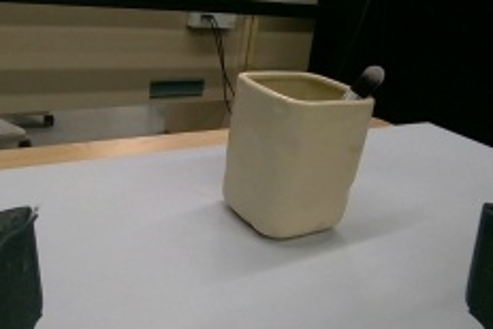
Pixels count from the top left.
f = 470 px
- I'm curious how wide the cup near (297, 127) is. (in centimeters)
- 9.5 centimeters.
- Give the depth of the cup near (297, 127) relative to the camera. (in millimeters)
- 300 millimeters.
